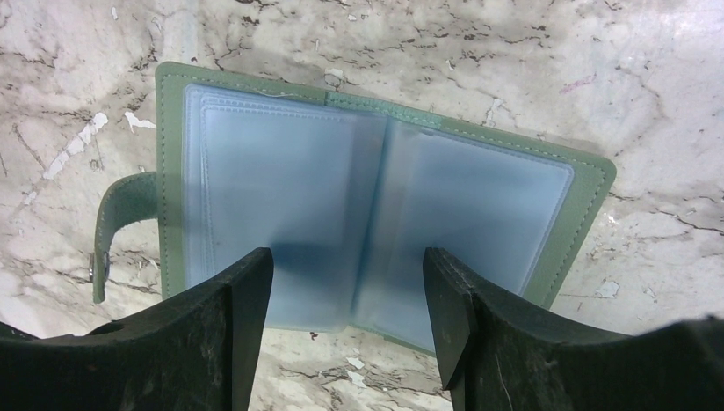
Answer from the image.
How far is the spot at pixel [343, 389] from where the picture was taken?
~0.199 m
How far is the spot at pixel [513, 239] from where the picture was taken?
~0.138 m
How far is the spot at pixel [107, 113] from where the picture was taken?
~0.178 m
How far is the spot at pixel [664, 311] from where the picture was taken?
~0.139 m
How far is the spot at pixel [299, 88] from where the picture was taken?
~0.138 m
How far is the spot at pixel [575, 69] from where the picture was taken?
~0.120 m
